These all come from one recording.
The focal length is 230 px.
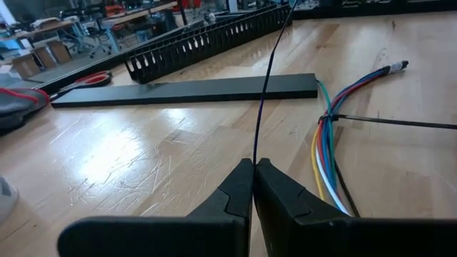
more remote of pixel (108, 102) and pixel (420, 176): Pixel (108, 102).
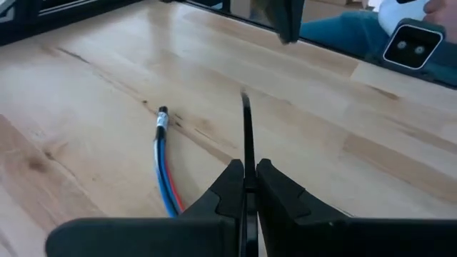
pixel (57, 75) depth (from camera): 255 mm.
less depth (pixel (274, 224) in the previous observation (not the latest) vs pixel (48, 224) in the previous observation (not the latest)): Pixel (274, 224) in the previous observation (not the latest).
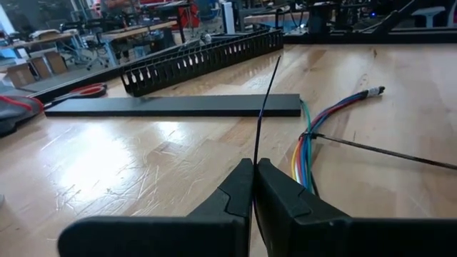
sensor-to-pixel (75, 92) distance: 439 mm.
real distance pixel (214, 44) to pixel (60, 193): 428 mm.
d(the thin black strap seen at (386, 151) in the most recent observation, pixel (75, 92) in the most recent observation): 503 mm.
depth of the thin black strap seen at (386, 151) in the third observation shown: 202 mm.
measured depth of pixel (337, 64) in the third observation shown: 436 mm.
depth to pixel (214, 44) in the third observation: 529 mm.
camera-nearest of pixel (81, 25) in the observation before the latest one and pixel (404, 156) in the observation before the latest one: Pixel (404, 156) in the observation before the latest one.
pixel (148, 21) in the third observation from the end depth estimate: 3567 mm.
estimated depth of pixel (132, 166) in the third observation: 229 mm.
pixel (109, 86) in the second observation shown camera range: 245 mm.
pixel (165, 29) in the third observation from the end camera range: 3680 mm.
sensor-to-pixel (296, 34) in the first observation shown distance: 493 mm.
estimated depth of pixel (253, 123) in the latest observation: 277 mm.
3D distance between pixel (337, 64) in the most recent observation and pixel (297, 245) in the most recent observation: 452 mm.
